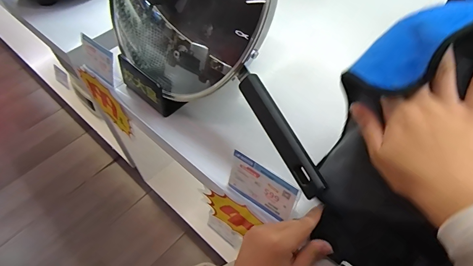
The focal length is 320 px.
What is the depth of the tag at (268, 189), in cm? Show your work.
Opposite edges: (231, 165), (294, 206)
True span ≈ 9.5 cm
Apparent span = √((294 - 231)² + (206 - 165)²) = 75 px
Distance from the camera = focal length · true span / apparent span = 320 · 9.5 / 75 = 40.5 cm
